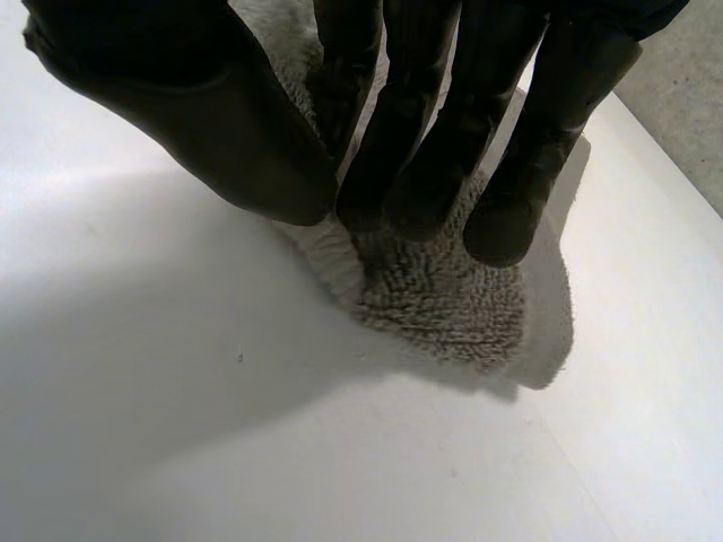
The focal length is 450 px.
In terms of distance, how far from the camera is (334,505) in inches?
4.28

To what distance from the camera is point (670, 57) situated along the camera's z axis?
1.809 ft

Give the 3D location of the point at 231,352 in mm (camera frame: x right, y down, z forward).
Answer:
(-33, 22, 115)

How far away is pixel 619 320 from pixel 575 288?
1.39 inches

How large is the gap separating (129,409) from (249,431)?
0.027 meters

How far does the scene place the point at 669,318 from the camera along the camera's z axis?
0.284 meters

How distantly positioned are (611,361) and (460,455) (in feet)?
0.407

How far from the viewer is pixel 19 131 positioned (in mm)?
117

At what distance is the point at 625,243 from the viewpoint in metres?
0.319

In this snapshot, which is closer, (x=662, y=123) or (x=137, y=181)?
(x=137, y=181)

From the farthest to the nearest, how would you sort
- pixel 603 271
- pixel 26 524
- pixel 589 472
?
1. pixel 603 271
2. pixel 589 472
3. pixel 26 524

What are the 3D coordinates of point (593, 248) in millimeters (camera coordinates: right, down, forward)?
(152, -12, 285)

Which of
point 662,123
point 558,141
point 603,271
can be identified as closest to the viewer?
point 558,141

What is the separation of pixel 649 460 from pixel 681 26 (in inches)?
22.81

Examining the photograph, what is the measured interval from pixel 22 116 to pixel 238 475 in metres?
0.111

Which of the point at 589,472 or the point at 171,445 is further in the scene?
the point at 589,472

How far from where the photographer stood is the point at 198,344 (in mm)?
112

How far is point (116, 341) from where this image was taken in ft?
0.338

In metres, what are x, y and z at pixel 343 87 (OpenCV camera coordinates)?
(-0.004, -0.056, 0.138)

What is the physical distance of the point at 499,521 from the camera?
13.3 cm

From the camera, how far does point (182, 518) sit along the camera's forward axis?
9.2 centimetres

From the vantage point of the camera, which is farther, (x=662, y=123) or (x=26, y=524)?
(x=662, y=123)

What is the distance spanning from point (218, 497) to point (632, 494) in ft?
0.535
